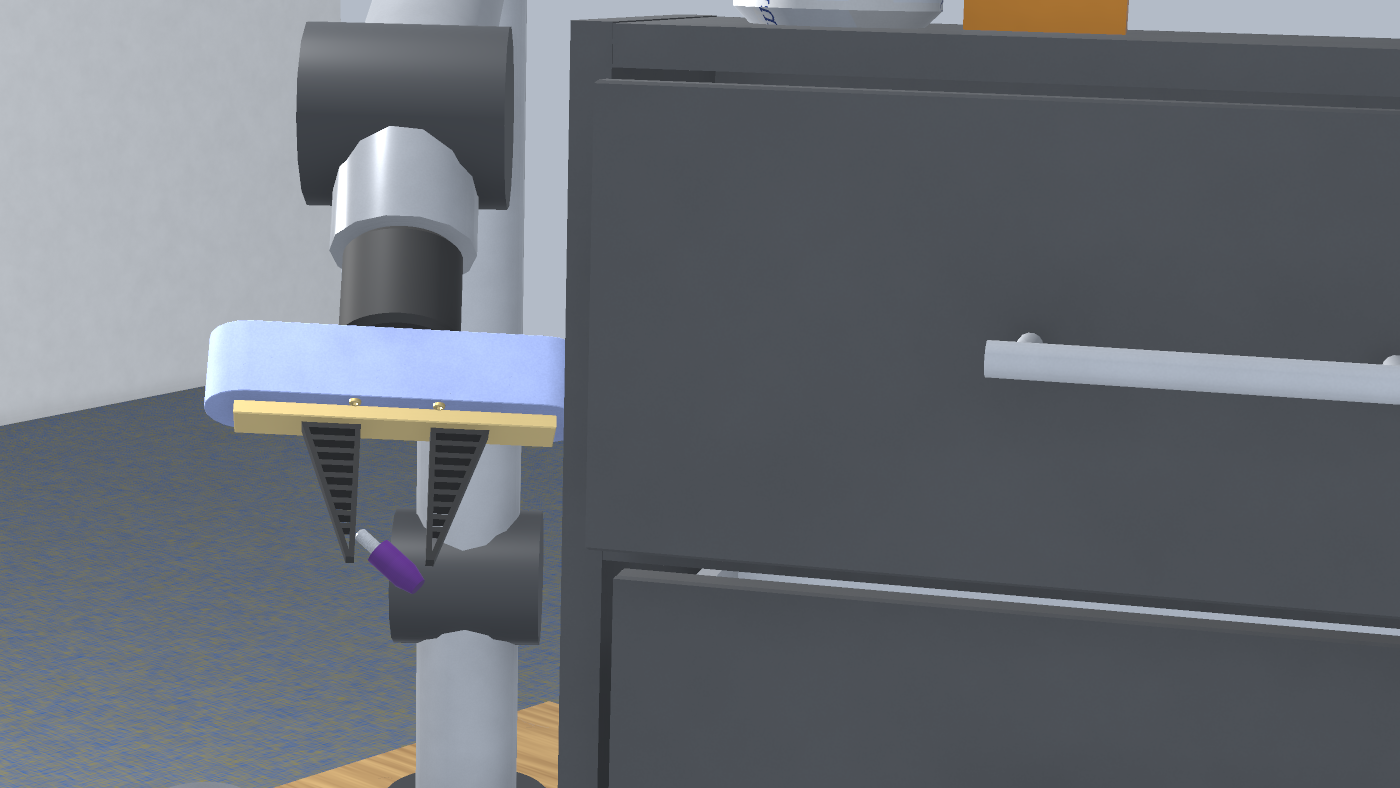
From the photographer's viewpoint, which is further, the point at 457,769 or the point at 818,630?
the point at 457,769

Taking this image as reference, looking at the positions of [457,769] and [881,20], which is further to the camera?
[457,769]

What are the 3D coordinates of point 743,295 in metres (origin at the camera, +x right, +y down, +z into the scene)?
(0.014, -0.031, 0.725)

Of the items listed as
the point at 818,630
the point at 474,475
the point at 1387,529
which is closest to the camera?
the point at 1387,529

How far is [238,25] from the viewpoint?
6.236m

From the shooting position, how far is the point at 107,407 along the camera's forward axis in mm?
5954

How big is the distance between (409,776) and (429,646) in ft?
0.372

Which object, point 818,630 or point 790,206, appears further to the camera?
point 818,630

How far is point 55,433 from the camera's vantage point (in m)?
5.616

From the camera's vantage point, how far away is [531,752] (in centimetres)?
161.6

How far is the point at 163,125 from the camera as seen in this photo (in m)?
6.041

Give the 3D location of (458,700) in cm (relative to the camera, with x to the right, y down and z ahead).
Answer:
(-14.5, 18.4, 139.1)

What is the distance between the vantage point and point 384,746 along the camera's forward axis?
11.312 feet

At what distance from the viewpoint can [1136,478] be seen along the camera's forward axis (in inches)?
27.81

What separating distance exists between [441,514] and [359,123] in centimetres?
17.5

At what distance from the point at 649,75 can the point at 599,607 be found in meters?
0.188

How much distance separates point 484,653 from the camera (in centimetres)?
138.9

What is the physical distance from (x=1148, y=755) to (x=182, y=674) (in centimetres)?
318.5

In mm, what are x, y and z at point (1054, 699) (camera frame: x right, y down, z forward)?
(116, 100, 761)

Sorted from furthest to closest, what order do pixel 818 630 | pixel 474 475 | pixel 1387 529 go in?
1. pixel 474 475
2. pixel 818 630
3. pixel 1387 529

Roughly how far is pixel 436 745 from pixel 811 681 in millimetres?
663

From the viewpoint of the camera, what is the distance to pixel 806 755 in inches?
30.85

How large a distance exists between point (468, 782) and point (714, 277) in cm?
74.1
